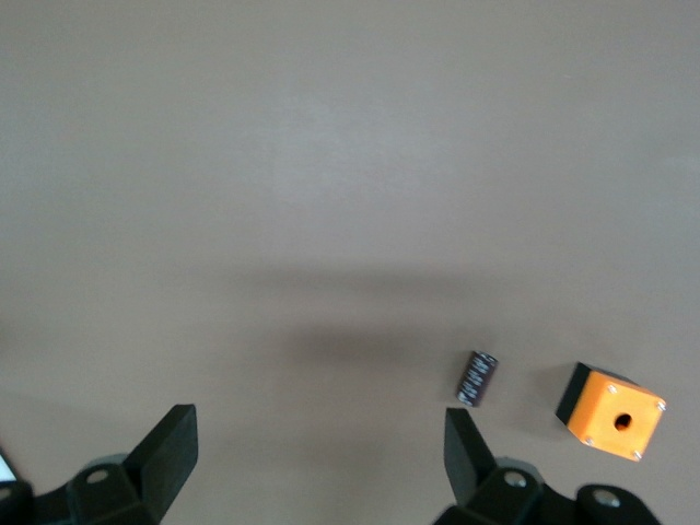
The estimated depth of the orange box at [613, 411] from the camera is 46.4 centimetres.
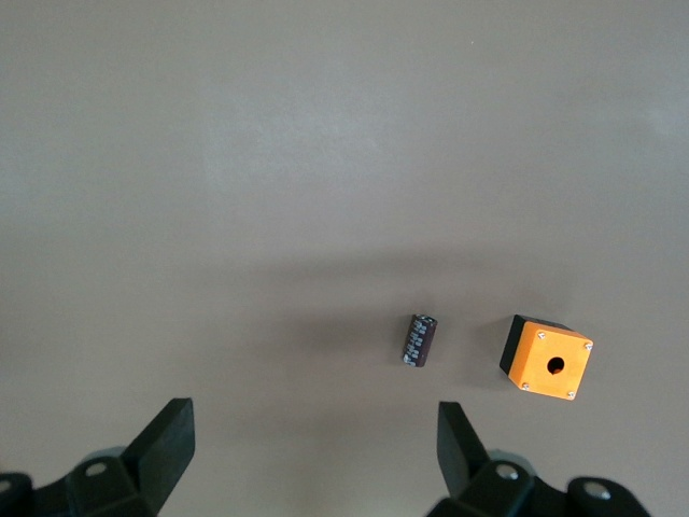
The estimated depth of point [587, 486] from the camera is 9.8 centimetres.
